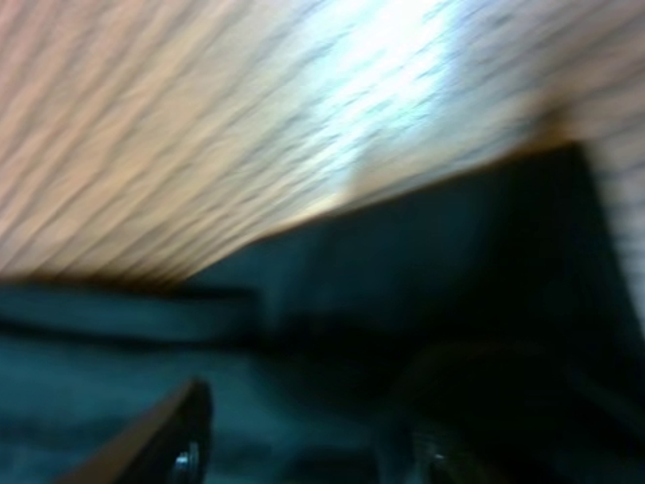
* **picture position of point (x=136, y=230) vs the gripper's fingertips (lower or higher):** higher
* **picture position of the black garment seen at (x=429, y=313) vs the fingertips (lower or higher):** higher
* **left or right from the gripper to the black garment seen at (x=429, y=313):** right
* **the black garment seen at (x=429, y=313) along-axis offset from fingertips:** 1.2 in
